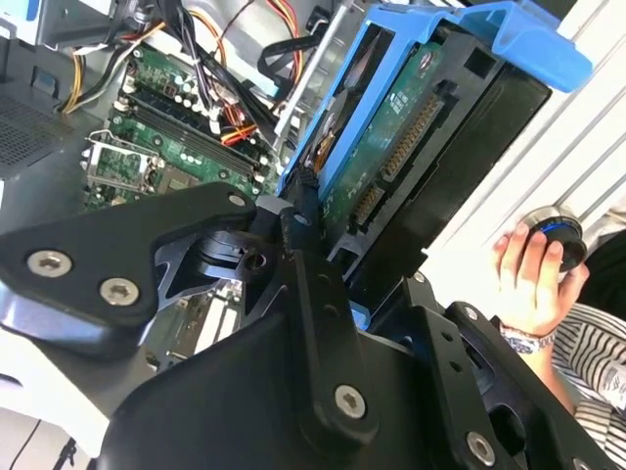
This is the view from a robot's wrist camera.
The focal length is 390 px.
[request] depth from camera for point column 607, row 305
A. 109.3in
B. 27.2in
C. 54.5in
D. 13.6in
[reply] B.
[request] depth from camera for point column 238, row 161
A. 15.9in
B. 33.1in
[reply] A.
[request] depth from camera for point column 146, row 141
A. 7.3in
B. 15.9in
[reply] B.
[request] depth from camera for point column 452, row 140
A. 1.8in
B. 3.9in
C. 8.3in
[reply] B.
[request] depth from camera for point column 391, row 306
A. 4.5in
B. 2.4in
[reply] A.
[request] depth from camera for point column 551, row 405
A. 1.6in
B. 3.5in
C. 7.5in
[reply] B.
